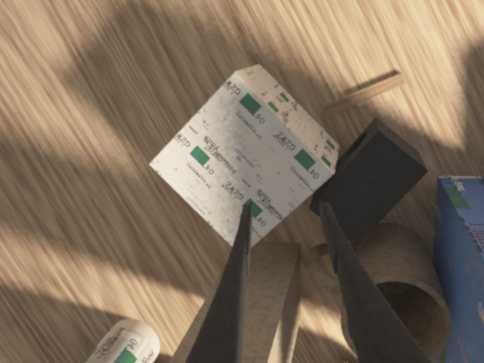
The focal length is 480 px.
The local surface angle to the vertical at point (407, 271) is 0 degrees.
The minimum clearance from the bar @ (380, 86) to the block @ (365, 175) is 1.6 cm.
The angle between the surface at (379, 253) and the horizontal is 89 degrees.
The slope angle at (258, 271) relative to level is 90 degrees.
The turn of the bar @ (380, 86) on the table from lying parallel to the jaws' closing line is 23 degrees.
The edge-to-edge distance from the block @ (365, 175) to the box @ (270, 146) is 0.7 cm.
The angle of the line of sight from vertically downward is 22 degrees.
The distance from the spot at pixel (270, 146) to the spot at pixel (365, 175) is 7.4 cm.
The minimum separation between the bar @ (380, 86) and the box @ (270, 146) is 1.0 cm.
